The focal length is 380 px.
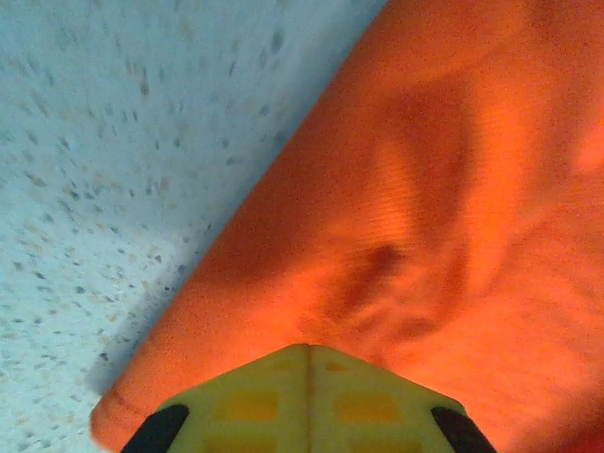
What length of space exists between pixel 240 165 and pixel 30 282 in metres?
0.080

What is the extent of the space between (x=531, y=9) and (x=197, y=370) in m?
0.150

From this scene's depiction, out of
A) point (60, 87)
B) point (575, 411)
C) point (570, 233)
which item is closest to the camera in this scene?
point (60, 87)

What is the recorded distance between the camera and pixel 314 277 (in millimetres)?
120

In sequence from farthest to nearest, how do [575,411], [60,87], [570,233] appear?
[575,411], [570,233], [60,87]

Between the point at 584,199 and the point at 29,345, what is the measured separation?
7.72 inches

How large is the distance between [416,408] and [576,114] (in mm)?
105

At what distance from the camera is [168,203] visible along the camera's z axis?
121 millimetres

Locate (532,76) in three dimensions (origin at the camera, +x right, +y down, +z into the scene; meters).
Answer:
(0.070, -0.045, 0.113)

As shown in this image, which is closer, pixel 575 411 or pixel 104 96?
pixel 104 96

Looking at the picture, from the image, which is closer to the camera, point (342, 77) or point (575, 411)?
point (342, 77)

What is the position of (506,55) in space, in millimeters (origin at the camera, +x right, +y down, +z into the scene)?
(61, -51, 113)

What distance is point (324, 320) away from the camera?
0.128 m

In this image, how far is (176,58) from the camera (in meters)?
0.109

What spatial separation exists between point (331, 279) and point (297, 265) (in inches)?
0.51

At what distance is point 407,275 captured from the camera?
0.122m

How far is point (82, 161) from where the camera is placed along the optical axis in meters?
0.115

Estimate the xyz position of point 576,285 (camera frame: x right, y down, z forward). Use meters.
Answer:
(0.101, 0.022, 0.138)

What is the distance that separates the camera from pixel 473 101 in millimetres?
114

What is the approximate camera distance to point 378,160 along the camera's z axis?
0.114 meters

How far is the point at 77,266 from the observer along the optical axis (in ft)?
0.407

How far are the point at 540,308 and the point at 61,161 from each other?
170 millimetres

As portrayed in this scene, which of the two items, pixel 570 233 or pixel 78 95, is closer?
pixel 78 95
